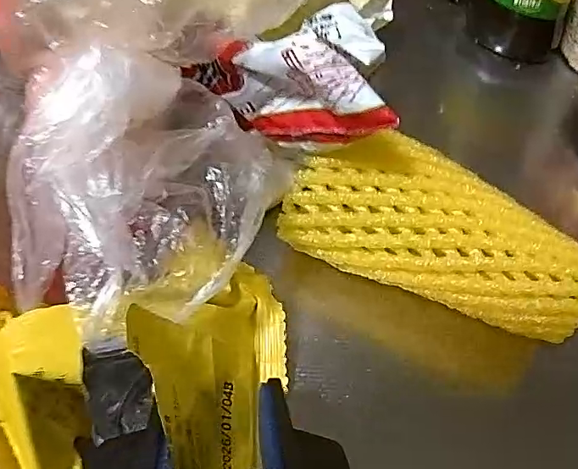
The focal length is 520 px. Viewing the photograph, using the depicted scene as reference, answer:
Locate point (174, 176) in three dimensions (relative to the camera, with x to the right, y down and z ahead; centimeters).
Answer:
(-2.6, -1.3, 11.6)

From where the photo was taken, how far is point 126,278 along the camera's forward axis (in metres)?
0.105

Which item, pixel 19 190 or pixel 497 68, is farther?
pixel 497 68

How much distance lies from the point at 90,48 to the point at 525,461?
159mm

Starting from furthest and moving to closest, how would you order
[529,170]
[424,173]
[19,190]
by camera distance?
[529,170] → [424,173] → [19,190]

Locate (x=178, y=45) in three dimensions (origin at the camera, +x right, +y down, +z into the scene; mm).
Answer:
(-25, -44, 114)

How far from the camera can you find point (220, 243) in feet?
0.391

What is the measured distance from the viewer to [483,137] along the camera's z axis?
0.683 feet

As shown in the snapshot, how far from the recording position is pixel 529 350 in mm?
152

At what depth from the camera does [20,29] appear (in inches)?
4.22

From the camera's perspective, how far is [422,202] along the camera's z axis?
14.3cm

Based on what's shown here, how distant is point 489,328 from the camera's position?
0.157m

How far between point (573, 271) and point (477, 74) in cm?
13.8

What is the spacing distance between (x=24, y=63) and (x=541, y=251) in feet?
0.469

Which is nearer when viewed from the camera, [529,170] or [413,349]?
[413,349]

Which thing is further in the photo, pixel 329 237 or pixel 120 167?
pixel 329 237

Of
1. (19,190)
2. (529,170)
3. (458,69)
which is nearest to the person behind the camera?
(19,190)

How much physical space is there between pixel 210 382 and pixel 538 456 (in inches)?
3.93

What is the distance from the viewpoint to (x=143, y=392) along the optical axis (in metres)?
0.100

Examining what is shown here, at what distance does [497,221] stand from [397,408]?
2.34 inches

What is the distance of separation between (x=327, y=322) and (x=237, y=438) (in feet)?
0.164

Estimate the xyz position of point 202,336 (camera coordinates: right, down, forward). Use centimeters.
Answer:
(-1.9, 2.3, 11.3)

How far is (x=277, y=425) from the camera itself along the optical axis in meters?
0.094
